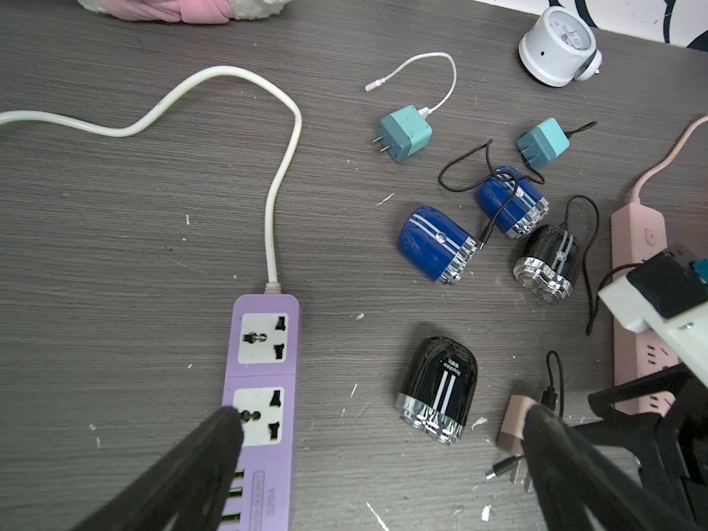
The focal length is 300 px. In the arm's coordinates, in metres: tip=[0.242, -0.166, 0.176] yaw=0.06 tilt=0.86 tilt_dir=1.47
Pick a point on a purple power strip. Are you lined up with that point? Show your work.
Purple power strip: at (258, 509)
Going straight down, the gripper lands at: (339, 397)
Error right in the picture ≈ -0.051 m
Error up in the picture ≈ -0.059 m
Picture right, in the arm's axes = (cos(yaw), sin(yaw)) = (cos(0.06), sin(0.06)) = (0.998, 0.060)
Picture up, in the arm's axes = (-sin(yaw), cos(yaw)) = (-0.060, 0.998)
Move = error right × picture right + error up × picture up = -0.051 × (0.998, 0.060) + (-0.059) × (-0.060, 0.998) = (-0.047, -0.062) m
Goal = tip + move = (0.242, -0.166) + (-0.047, -0.062) = (0.195, -0.228) m
Length of the move = √((-0.047)² + (-0.062)²) = 0.078 m
Lined up (within 0.02 m)? 0.078 ≥ 0.02, so no
